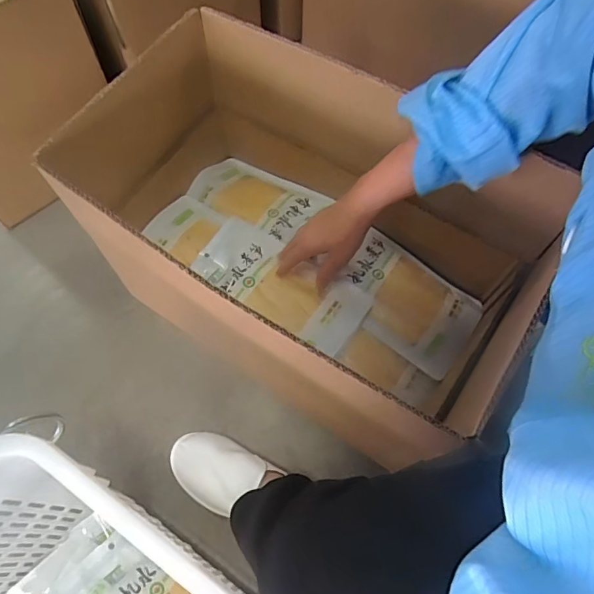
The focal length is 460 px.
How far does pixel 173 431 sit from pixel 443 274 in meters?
0.499

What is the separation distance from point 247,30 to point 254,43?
0.063ft

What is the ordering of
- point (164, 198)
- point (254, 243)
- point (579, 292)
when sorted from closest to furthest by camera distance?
point (579, 292) < point (254, 243) < point (164, 198)

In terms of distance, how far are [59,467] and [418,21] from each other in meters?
1.205

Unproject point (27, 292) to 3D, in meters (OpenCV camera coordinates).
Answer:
(-0.512, -0.009, 0.854)

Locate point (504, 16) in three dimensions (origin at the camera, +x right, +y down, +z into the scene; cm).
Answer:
(51.1, -69.1, 121.9)

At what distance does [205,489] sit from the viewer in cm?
62.0

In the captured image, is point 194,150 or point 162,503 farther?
point 194,150

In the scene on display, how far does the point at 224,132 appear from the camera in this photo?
0.767 metres

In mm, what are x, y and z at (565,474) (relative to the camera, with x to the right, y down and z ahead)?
(99, 66, 174)

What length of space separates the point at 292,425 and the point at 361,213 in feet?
1.141

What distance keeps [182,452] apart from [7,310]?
0.465 meters

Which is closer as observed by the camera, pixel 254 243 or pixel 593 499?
pixel 593 499

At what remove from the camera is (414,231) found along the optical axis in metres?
0.727

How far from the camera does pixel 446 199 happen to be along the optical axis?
0.589 meters

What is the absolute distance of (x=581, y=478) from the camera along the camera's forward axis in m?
0.167

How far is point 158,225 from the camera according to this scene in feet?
2.385

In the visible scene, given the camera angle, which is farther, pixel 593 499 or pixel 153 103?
pixel 153 103

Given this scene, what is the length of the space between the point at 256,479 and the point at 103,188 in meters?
0.465

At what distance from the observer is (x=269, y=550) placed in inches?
12.46

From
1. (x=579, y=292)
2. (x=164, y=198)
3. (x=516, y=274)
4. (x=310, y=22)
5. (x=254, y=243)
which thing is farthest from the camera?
(x=310, y=22)

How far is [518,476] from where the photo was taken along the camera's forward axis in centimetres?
19.4

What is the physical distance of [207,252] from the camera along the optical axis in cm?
68.4
